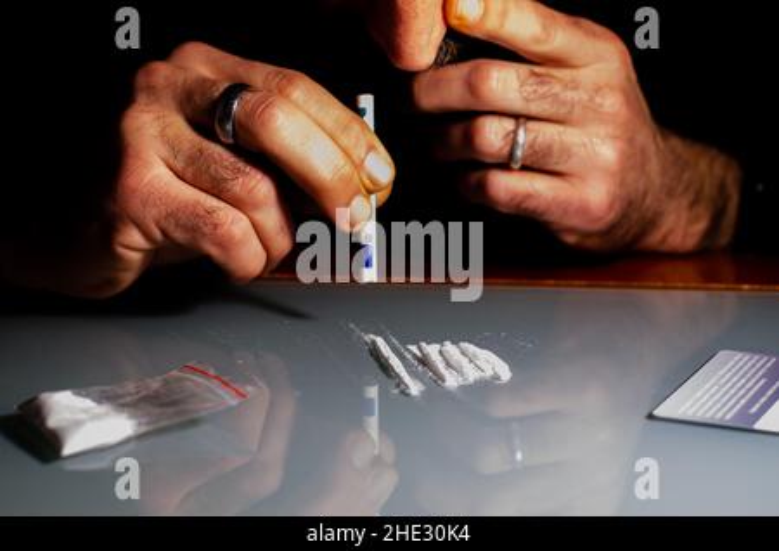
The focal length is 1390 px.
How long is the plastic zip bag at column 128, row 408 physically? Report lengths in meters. 0.076 meters.
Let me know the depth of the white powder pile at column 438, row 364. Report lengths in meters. 0.538 meters.
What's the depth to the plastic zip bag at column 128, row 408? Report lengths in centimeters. 48.2 centimeters.
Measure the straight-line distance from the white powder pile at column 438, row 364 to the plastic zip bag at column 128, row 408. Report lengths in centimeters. 12.3 centimeters.
